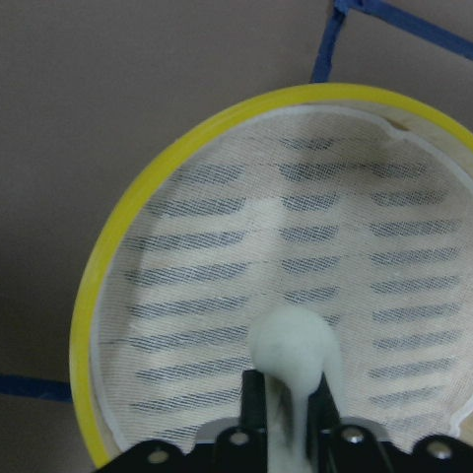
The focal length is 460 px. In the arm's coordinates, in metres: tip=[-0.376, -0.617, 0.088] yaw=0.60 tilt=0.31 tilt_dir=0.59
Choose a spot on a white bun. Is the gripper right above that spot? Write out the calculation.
White bun: pixel (293, 346)
Going straight down, the gripper lands at: (283, 402)
Error right in the image ≈ 0.006 m
Error up in the image ≈ 0.018 m
Image right, in the arm's axes = (cos(yaw), sin(yaw)) = (cos(0.60), sin(0.60)) = (0.825, 0.565)
Image up, in the arm's axes = (-sin(yaw), cos(yaw)) = (-0.565, 0.825)
Move = error right × image right + error up × image up = 0.006 × (0.825, 0.565) + 0.018 × (-0.565, 0.825) = (-0.005, 0.018) m
New position = tip + move = (-0.376, -0.617) + (-0.005, 0.018) = (-0.381, -0.599) m
Length of the move = √((-0.005)² + 0.018²) = 0.019 m
Lined up (within 0.02 m)? 0.019 < 0.02, so yes
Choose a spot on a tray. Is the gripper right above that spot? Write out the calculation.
Tray: pixel (372, 245)
Going straight down, the gripper lands at: (283, 402)
Error right in the image ≈ 0.072 m
Error up in the image ≈ 0.044 m
Image right, in the arm's axes = (cos(yaw), sin(yaw)) = (cos(0.60), sin(0.60)) = (0.825, 0.565)
Image up, in the arm's axes = (-sin(yaw), cos(yaw)) = (-0.565, 0.825)
Move = error right × image right + error up × image up = 0.072 × (0.825, 0.565) + 0.044 × (-0.565, 0.825) = (0.035, 0.077) m
New position = tip + move = (-0.376, -0.617) + (0.035, 0.077) = (-0.341, -0.540) m
Length of the move = √(0.035² + 0.077²) = 0.085 m
Lined up (within 0.02 m)? 0.085 ≥ 0.02, so no
